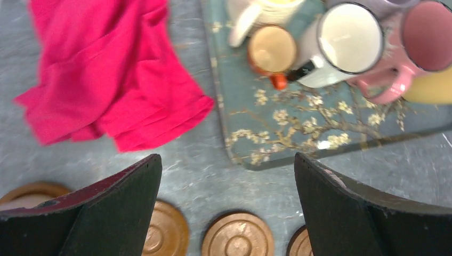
**Would a small pan to the right move the pink mug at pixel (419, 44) closer to the edge of the picture?**
No

**Quick one, camera's view: which side of the pink mug is farther from the gripper, left or right?**
Right

